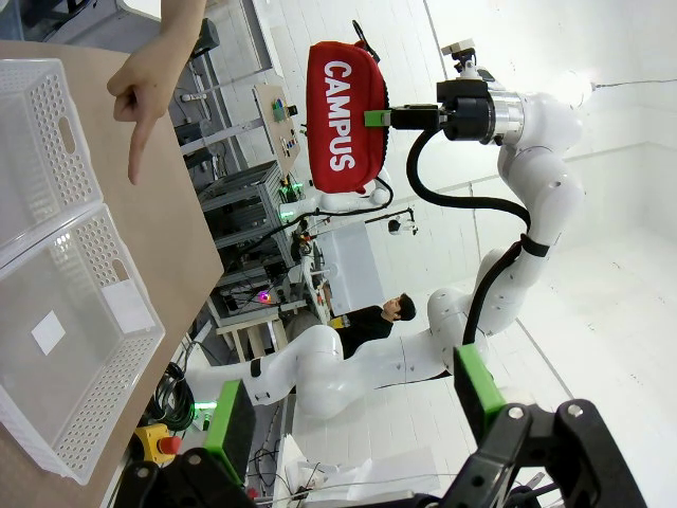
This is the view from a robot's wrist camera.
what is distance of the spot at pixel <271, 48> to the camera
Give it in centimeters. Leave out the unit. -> 318.5
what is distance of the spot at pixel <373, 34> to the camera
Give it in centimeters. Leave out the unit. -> 323.3
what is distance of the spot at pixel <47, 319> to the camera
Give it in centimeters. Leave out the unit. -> 39.5
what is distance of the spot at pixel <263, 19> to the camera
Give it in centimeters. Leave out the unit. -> 319.3
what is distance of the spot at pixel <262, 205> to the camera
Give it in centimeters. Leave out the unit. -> 241.2
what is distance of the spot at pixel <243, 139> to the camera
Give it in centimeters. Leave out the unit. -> 361.5
